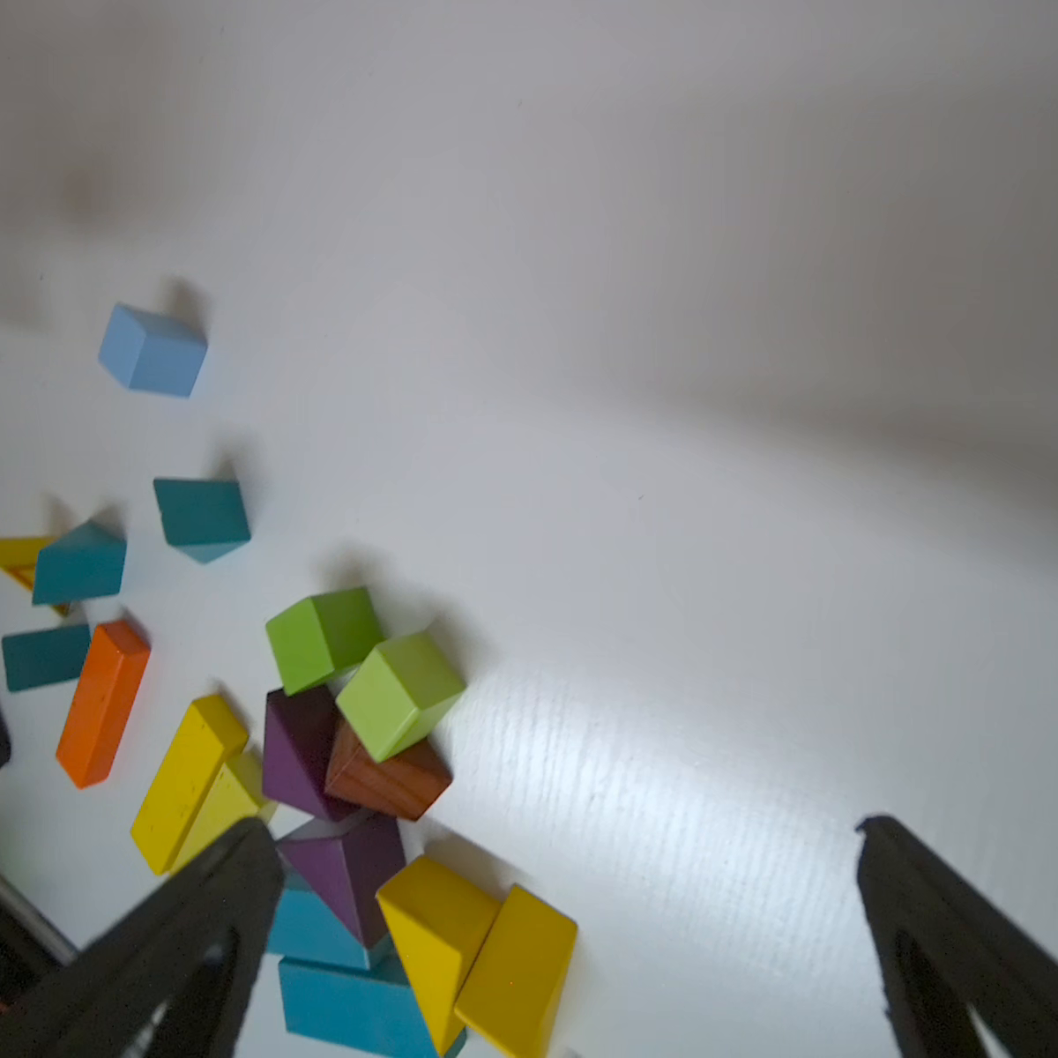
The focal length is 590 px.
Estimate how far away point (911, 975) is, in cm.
8.4
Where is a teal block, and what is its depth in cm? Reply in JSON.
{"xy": [81, 563], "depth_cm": 31.3}
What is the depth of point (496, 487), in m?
0.23
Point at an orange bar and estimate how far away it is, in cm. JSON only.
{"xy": [116, 659], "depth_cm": 31.3}
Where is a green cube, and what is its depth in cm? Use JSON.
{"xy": [405, 689], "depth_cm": 21.6}
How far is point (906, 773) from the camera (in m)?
0.18
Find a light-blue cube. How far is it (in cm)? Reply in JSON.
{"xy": [152, 354], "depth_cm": 27.9}
